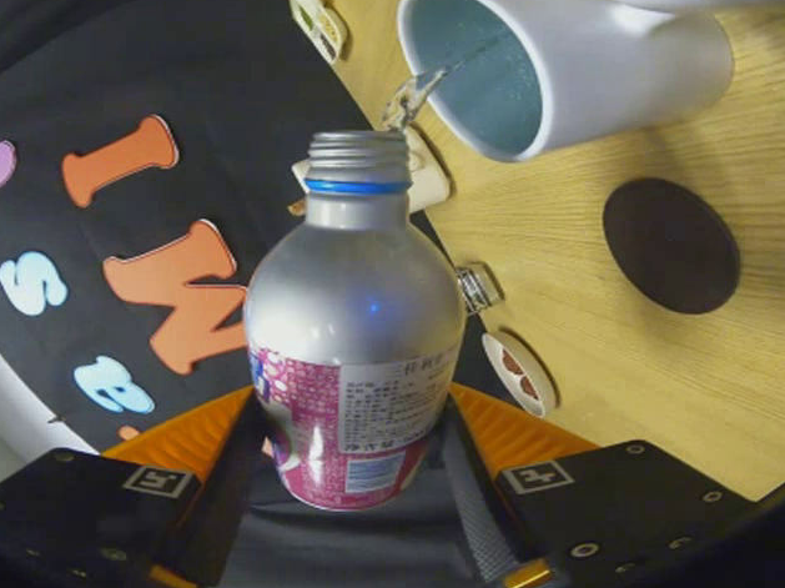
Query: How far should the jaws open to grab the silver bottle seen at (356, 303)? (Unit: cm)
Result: 6 cm.
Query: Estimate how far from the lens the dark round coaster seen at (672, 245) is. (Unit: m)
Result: 0.14 m.
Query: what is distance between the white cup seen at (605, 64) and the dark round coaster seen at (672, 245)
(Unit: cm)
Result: 13 cm.
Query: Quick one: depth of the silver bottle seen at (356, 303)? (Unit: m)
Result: 0.09 m.
